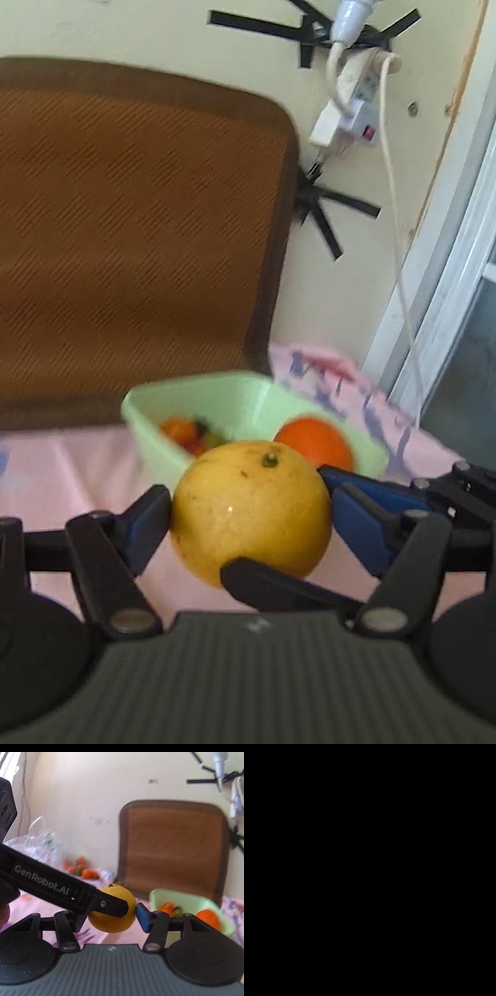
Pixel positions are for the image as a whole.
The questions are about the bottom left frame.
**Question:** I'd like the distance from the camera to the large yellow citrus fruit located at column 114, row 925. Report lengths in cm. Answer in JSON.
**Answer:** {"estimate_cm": 12.4}

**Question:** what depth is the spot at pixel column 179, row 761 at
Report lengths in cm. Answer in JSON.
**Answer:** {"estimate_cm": 35.0}

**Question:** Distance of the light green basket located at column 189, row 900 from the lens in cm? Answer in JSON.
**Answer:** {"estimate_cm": 33.6}

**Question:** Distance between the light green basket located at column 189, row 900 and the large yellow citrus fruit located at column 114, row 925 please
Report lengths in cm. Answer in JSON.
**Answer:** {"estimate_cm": 28.2}

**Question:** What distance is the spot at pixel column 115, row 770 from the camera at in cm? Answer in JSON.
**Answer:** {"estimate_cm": 44.6}

